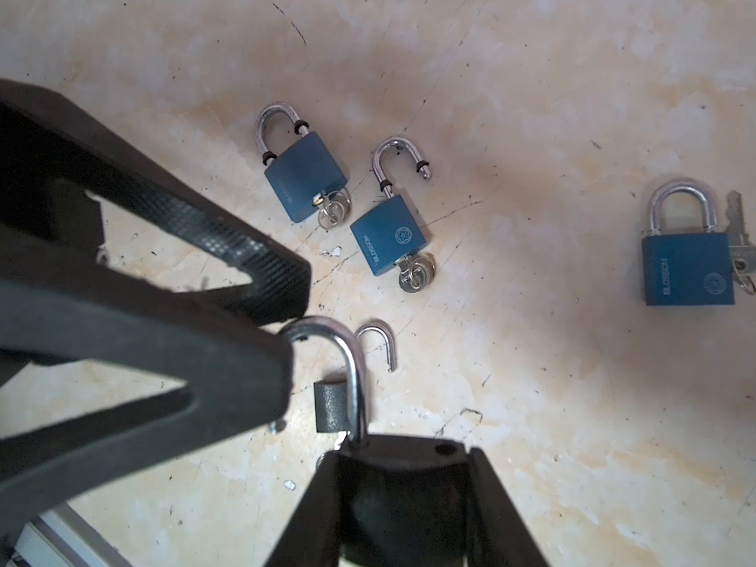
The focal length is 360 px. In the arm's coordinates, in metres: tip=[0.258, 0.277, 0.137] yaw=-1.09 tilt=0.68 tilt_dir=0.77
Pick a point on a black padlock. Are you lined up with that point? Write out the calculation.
Black padlock: at (402, 512)
Spot straight below the gripper: (393, 475)
Error right in the image: about 0.004 m
Error up in the image: about -0.005 m
Image right, in the arm's axes = (cos(yaw), sin(yaw)) = (cos(-1.09), sin(-1.09)) = (0.462, -0.887)
Image up, in the arm's axes = (-sin(yaw), cos(yaw)) = (0.887, 0.462)
Move = error right * image right + error up * image up = 0.004 * (0.462, -0.887) + (-0.005) * (0.887, 0.462) = (-0.003, -0.006) m
New position = tip + move = (0.258, 0.277) + (-0.003, -0.006) = (0.255, 0.271) m
Length of the move = sqrt((-0.003)^2 + (-0.006)^2) = 0.007 m
Lined up (within 0.02 m)? 0.007 < 0.02, so yes
